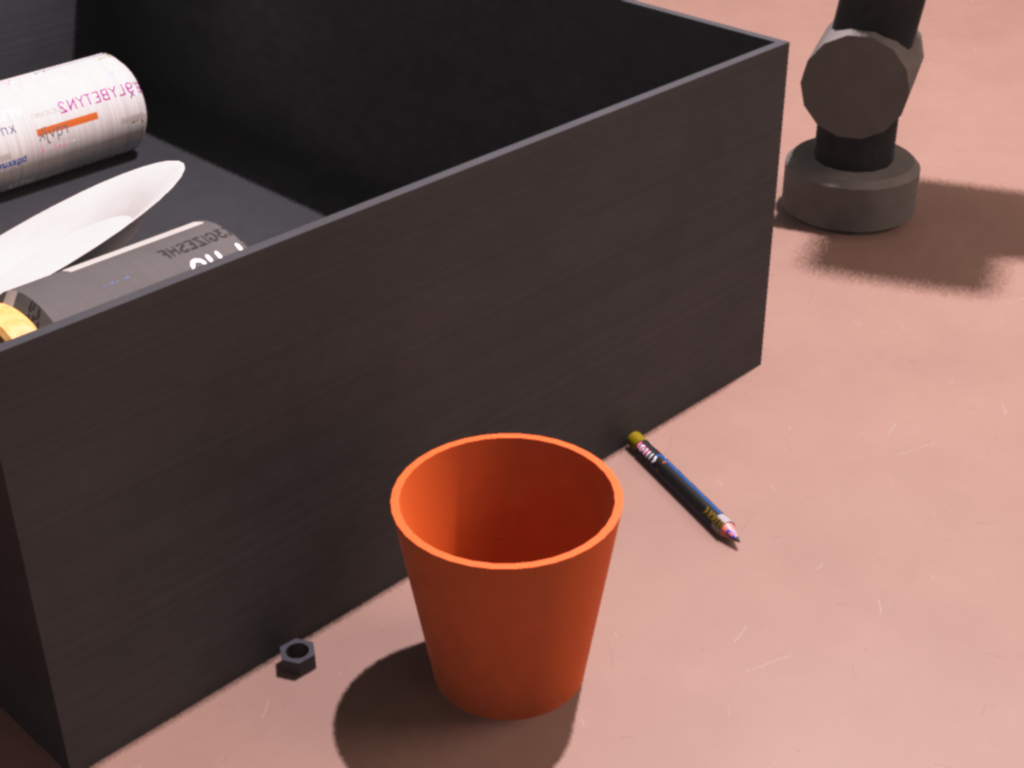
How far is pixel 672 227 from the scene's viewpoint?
0.665 meters

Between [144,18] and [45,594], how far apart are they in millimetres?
671

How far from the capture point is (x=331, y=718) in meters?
0.549

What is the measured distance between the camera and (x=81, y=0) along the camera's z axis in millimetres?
1077

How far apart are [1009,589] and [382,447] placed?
26.2cm

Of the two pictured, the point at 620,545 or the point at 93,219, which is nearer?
the point at 620,545

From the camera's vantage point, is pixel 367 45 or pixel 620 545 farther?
pixel 367 45

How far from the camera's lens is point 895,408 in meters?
0.729

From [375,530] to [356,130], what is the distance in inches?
15.84

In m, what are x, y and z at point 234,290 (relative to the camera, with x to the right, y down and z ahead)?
(-0.093, -0.031, 0.498)

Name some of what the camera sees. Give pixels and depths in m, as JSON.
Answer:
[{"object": "nut", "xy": [297, 651], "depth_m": 0.577}]

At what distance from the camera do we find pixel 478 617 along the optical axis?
1.684 ft

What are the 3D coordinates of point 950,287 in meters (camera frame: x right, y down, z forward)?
(0.246, -0.054, 0.837)

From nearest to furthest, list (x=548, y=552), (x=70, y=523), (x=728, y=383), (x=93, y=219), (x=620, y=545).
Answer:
1. (x=70, y=523)
2. (x=548, y=552)
3. (x=620, y=545)
4. (x=728, y=383)
5. (x=93, y=219)

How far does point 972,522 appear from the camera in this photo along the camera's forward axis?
0.649 metres

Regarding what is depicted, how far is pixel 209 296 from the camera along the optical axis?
491 millimetres

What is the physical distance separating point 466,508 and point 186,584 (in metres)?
0.109

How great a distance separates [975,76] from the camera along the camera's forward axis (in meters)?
1.132
